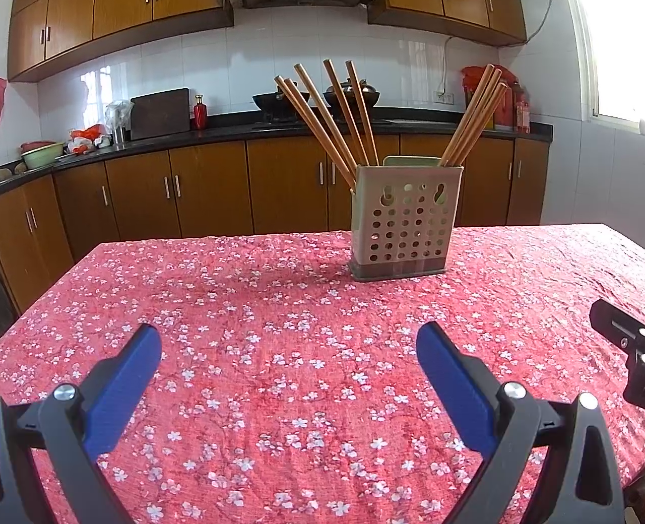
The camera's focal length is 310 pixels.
### How far do you reckon the beige perforated plastic utensil holder at pixel (402, 225) is from the desk at pixel (241, 366)? No need to be exact. Use a full sentence.
As the crow flies, the beige perforated plastic utensil holder at pixel (402, 225) to the desk at pixel (241, 366) is 241 mm.

### Which is nearest the camera out of the beige perforated plastic utensil holder at pixel (402, 225) and the desk at pixel (241, 366)? Use a full sentence.
Of the desk at pixel (241, 366) and the beige perforated plastic utensil holder at pixel (402, 225), the one nearer the lens is the desk.

### Tell me which of pixel (229, 297) and pixel (80, 166) is more distant from the lens. Use a full sentence.
Of pixel (229, 297) and pixel (80, 166), the camera is farther from pixel (80, 166).

### which is deeper pixel (346, 427) or pixel (243, 282)
Use a full sentence.
Of pixel (346, 427) and pixel (243, 282), the one farther from the camera is pixel (243, 282).

### Can you tell me whether pixel (198, 146) or pixel (268, 113) is closer to the camera? Use a full sentence.
In the comparison between pixel (198, 146) and pixel (268, 113), the closer to the camera is pixel (198, 146).

### Say the depth of pixel (171, 123). No need to be exact. Tell me briefly.
The camera is separated from pixel (171, 123) by 1661 mm.

### I need the actual distance from pixel (198, 146) to pixel (243, 282), not the on-screen one. No need to be exact. Use a full sentence.
In the real scene, pixel (198, 146) and pixel (243, 282) are separated by 1190 mm, point to point.

### Estimate the true distance between pixel (346, 427) and pixel (80, 166). No need to be exact. Use a full sentence.
Measured point to point, pixel (346, 427) and pixel (80, 166) are 1765 mm apart.

